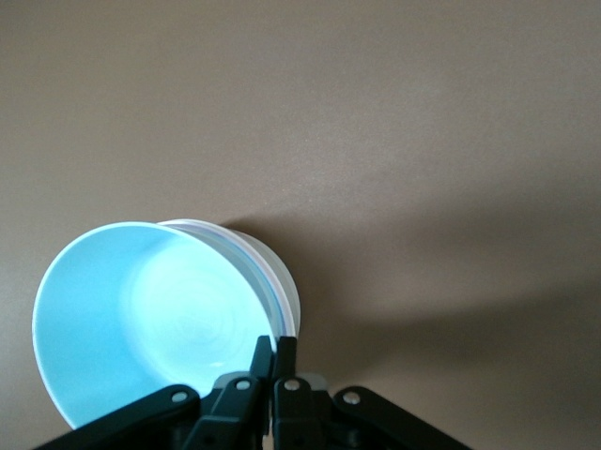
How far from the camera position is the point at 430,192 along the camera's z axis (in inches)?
7.77

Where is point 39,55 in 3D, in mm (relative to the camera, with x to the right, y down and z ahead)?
(-196, -128, 269)

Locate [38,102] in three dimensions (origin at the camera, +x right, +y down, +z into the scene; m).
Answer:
(-0.200, -0.094, 0.272)

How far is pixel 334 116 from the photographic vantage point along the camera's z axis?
0.687ft

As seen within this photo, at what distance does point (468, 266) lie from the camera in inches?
7.66

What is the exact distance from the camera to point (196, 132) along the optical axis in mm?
236

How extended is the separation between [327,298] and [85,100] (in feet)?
0.726

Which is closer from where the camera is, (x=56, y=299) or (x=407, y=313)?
(x=56, y=299)

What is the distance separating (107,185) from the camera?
0.260 meters

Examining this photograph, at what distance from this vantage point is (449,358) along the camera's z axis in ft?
0.659

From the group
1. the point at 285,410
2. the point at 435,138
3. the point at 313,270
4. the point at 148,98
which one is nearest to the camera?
the point at 285,410

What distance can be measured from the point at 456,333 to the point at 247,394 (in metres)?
0.133

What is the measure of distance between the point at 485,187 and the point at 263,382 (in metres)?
0.147

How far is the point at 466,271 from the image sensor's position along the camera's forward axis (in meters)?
0.195

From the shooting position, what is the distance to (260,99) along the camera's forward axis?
222 millimetres

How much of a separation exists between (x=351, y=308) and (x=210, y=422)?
13.3cm

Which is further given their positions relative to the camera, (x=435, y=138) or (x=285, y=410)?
(x=435, y=138)

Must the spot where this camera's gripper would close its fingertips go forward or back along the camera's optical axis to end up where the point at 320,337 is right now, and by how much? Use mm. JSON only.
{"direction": "forward", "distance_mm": 58}

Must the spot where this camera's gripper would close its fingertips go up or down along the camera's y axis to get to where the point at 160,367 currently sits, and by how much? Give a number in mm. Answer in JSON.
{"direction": "down", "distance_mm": 19}

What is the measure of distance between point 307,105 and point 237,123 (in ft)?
0.153

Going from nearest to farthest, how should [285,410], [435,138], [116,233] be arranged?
[285,410] → [116,233] → [435,138]

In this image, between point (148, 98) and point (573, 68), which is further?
point (148, 98)

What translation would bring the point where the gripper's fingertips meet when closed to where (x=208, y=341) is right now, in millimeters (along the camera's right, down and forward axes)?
(-42, 4, 38)

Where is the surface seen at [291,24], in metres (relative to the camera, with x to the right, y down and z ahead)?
(-0.007, -0.119, 0.212)

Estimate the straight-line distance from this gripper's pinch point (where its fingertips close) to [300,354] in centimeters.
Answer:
6.7

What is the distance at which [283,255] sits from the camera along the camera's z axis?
0.225 meters

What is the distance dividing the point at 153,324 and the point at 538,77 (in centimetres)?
24.0
